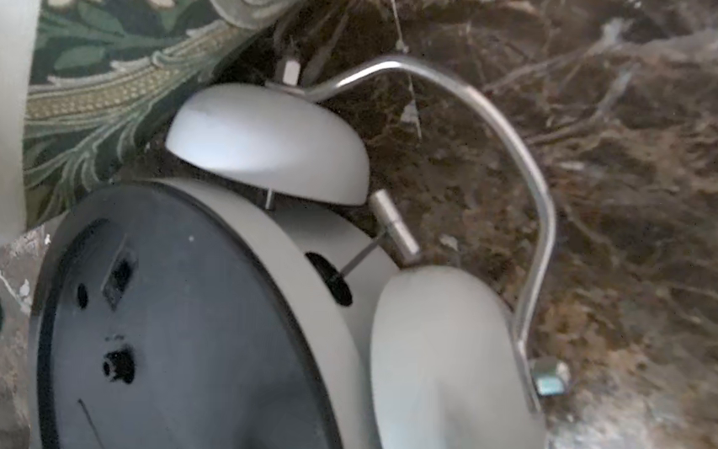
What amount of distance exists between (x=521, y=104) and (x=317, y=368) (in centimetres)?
7.2

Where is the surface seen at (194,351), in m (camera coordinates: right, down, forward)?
(-0.034, 0.024, 0.115)

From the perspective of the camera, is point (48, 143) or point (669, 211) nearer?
point (669, 211)

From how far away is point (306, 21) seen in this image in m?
0.16

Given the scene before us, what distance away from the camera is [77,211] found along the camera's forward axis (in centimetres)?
13.4

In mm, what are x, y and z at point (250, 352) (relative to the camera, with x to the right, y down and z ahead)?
(-20, 22, 104)

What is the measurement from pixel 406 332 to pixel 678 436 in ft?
0.20

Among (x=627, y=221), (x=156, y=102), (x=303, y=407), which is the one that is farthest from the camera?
(x=156, y=102)

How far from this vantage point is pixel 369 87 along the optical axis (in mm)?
151

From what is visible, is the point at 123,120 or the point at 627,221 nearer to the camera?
the point at 627,221

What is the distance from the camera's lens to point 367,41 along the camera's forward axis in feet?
0.49

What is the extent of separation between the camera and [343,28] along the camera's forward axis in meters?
0.15

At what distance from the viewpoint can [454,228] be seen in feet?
0.46

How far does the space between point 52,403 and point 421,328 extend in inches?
4.61

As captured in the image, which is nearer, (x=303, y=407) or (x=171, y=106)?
(x=303, y=407)

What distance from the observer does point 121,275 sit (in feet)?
0.42

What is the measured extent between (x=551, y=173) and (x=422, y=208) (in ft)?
0.11

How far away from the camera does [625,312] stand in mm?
119

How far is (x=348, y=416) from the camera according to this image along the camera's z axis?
9.7 cm

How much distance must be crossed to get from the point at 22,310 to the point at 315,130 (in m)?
0.23

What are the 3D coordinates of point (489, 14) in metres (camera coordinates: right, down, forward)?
(0.030, -0.045, 0.131)

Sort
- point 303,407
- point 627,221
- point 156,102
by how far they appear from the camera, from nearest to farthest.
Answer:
point 303,407
point 627,221
point 156,102

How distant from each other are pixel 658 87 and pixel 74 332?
0.477ft
